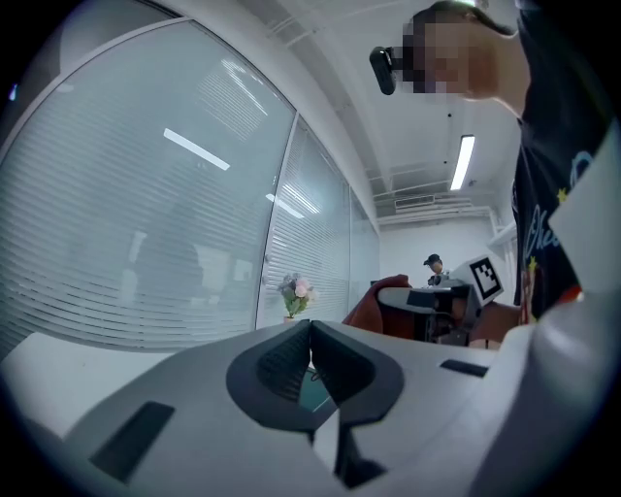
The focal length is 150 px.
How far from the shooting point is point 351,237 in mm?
1688

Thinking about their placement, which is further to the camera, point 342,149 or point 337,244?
point 342,149

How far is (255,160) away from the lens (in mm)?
622

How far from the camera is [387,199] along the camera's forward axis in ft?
11.166

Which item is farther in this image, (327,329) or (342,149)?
(342,149)

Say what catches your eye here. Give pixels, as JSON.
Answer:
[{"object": "box", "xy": [312, 392]}]

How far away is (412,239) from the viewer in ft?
10.625

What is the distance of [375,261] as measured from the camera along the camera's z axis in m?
2.925

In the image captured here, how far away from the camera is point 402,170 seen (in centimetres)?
261.4

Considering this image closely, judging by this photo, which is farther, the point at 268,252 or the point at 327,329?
the point at 268,252

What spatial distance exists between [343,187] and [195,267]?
1.634m

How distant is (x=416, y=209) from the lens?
2.902 metres

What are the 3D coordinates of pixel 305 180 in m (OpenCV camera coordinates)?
(-0.037, -0.474, 0.963)

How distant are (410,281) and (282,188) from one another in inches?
139.78

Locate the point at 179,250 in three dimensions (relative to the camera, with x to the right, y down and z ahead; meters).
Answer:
(-0.410, 0.009, 0.366)

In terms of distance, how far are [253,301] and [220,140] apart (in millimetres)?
697

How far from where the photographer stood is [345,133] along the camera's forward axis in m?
2.045

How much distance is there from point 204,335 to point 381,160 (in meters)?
3.346
